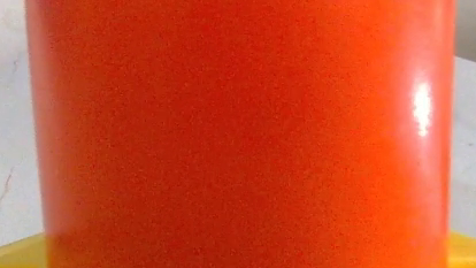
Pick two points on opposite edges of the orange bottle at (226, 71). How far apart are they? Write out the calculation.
True span ≈ 5.1 cm
Opposite edges: (31, 71), (451, 71)
Apparent span = 451 - 31 = 420 px
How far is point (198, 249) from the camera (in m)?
0.049
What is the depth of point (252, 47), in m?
0.047
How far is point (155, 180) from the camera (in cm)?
4.9
